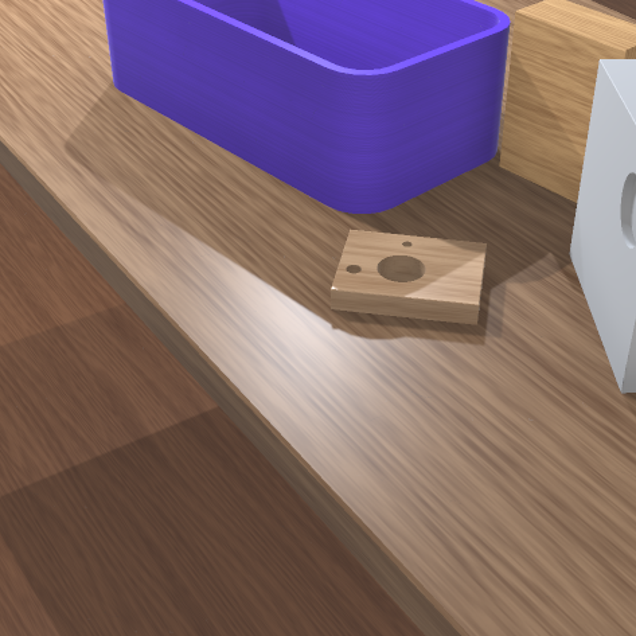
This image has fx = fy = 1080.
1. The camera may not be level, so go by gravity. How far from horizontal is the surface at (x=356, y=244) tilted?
0°.
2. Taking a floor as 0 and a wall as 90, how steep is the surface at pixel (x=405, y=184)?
90°.
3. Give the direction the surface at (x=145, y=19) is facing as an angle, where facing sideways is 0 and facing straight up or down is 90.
0°.
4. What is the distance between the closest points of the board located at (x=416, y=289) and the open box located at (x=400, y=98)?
5 cm.
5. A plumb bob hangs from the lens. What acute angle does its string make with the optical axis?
54°.
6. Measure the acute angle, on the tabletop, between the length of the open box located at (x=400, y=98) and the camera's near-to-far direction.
42°.
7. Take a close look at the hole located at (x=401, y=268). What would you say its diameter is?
3 cm.
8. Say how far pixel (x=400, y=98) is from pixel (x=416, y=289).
15 cm.
